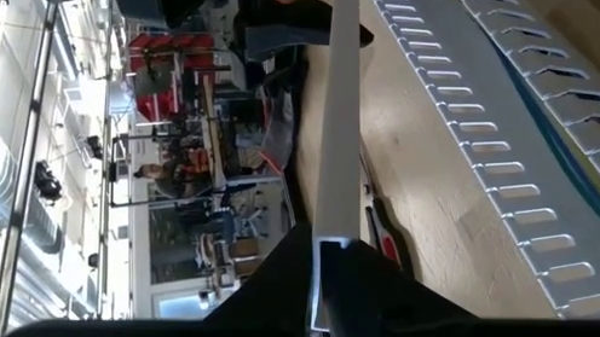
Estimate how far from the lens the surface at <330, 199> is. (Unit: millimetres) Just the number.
90
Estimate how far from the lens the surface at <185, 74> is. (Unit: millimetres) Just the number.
4080
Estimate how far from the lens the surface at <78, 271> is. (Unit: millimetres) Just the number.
3493
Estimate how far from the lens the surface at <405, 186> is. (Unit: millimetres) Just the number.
348
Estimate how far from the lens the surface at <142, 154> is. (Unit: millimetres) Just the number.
3693
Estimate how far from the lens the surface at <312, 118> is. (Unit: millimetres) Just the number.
576
